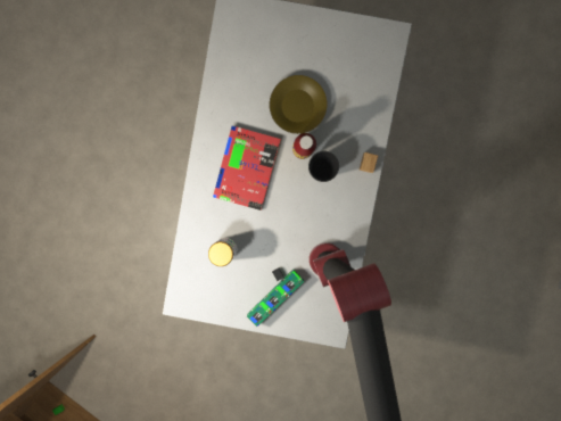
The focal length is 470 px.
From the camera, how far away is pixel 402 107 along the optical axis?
1966 millimetres

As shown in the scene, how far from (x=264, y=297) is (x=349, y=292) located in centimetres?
62.4

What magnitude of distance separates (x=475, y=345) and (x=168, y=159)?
150.3cm

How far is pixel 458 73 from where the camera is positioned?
1.965 m

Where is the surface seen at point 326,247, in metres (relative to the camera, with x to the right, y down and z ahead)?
(0.123, 0.101, 1.286)

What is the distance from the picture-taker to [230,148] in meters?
1.292

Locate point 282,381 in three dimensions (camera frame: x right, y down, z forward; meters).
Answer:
(0.009, 0.734, 1.991)

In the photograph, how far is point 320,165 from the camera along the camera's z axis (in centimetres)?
131.0

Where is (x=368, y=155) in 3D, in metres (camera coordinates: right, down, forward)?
(0.233, -0.148, 1.283)

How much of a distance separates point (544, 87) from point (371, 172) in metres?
1.130

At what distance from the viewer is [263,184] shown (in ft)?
4.252

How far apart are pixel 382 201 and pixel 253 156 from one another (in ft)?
2.794

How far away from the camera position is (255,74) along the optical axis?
4.284 ft

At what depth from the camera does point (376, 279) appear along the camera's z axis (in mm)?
716

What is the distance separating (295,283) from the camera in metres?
1.284

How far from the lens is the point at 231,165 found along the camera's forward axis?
1.293m
